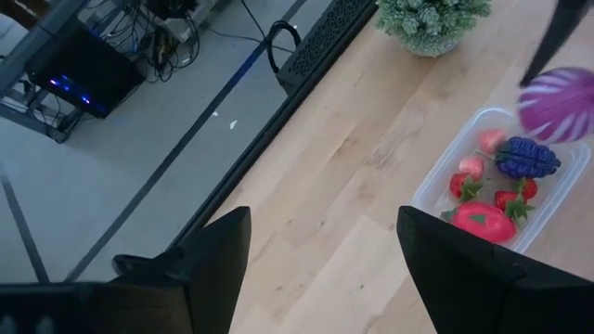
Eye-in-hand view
How far off are the gripper fingertips from the pink fruit located at (492, 135)?
=> approximately 36 cm
State whether the small red strawberry located at (524, 186) appears left or right of the gripper.
=> right
How far forward of the tool tip is the small red strawberry located at (524, 186), along the tool axis?
=> approximately 23 cm
